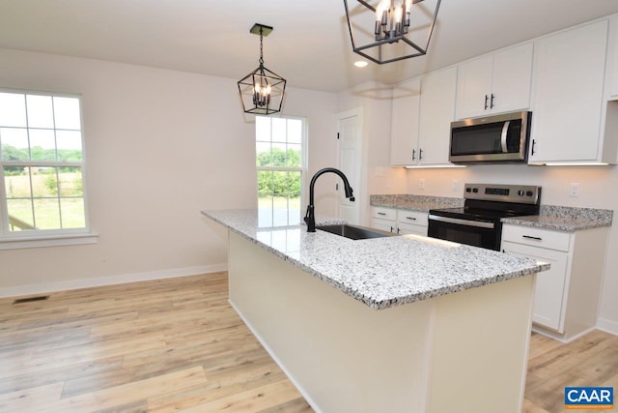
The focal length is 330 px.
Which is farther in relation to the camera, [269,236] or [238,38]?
[238,38]

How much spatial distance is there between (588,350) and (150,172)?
14.1 feet

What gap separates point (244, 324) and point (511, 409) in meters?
1.94

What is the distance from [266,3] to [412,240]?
1838 mm

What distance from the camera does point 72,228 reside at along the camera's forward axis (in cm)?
348

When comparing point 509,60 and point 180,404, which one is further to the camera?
point 509,60

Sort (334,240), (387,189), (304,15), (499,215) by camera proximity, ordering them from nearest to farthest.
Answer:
(334,240) → (304,15) → (499,215) → (387,189)

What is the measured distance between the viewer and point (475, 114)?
321cm

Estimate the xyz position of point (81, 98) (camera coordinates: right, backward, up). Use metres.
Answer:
(-2.33, -3.37, 1.11)

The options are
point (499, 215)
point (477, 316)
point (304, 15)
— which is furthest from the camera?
point (499, 215)

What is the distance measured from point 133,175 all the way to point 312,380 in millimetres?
2987

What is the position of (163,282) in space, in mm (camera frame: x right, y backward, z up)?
(-1638, -3697, -860)

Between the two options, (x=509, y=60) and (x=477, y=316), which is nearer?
(x=477, y=316)

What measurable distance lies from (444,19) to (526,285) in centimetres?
203

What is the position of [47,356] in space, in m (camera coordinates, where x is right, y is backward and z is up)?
(-1.77, -2.22, -1.01)

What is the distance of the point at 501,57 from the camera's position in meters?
2.96

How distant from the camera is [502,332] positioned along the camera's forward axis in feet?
4.24

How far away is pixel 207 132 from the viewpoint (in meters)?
3.94

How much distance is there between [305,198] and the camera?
15.1 ft

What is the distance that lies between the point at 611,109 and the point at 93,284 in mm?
4939

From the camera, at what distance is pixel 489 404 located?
1304 millimetres

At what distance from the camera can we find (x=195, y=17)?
245cm

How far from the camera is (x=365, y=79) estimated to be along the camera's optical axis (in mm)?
3943
